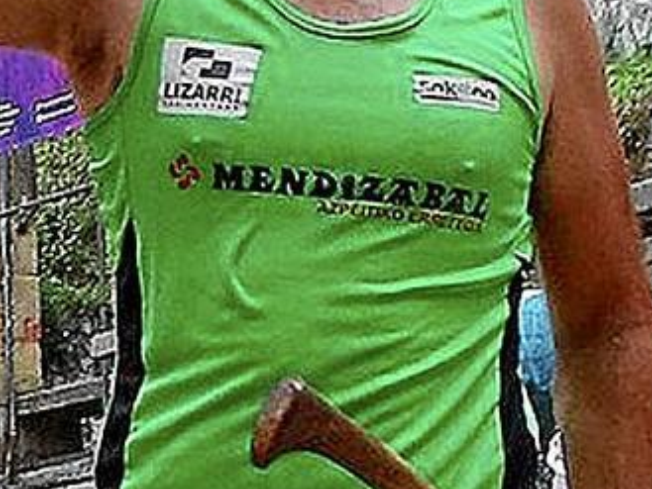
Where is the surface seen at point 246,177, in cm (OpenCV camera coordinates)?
(-8, -7, 395)

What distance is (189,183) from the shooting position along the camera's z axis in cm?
398

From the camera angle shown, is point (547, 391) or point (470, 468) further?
point (547, 391)

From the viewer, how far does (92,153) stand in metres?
4.13

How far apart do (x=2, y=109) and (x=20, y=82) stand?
0.29m

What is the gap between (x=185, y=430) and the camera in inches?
158

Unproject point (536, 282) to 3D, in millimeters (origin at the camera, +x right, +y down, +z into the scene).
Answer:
(299, 54, 5257)

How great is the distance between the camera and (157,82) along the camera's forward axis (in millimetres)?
3995

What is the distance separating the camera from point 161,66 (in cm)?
400

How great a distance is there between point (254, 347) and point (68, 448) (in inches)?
578

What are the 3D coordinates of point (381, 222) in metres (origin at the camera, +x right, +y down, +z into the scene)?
(0.06, -0.02, 3.96)

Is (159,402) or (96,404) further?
(96,404)

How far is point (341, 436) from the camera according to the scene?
376 cm

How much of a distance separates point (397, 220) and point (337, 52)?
0.64 ft

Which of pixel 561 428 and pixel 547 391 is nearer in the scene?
pixel 561 428

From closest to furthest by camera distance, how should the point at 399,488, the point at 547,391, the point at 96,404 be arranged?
1. the point at 399,488
2. the point at 547,391
3. the point at 96,404

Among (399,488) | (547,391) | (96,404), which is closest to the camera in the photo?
(399,488)

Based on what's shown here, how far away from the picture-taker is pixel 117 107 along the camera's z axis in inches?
159

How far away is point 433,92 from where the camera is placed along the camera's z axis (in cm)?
400

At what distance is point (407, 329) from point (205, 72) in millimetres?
354

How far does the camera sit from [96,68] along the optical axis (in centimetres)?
409

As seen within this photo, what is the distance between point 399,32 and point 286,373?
1.30 feet

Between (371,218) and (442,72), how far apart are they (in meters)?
0.19
